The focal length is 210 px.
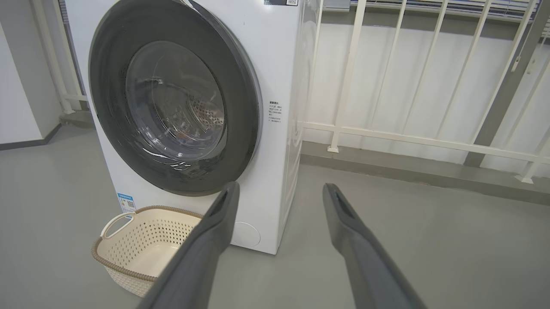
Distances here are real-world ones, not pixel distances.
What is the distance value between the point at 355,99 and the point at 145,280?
120.0cm

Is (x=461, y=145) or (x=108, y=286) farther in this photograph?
(x=461, y=145)

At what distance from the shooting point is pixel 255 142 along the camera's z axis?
0.460 metres

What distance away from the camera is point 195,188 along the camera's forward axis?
0.547m

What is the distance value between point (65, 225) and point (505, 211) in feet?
6.060

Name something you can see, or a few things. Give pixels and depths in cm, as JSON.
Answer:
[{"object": "railing", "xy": [408, 139], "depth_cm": 115.8}]

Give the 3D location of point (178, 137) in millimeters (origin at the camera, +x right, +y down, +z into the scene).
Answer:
(-271, -46, 599)

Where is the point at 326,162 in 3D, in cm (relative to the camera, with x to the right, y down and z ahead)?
(31.5, 5.5, 126.3)

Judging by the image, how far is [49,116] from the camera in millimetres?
1331

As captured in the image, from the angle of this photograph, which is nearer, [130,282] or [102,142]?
[130,282]

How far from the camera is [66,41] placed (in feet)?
4.312

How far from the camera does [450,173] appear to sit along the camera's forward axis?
3.761 ft

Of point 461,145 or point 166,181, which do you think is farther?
point 461,145

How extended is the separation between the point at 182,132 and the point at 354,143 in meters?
1.076

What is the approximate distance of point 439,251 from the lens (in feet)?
2.333

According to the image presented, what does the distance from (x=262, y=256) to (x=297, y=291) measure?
14.5cm

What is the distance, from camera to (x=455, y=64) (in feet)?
3.360

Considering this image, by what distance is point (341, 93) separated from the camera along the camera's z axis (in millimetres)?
1177
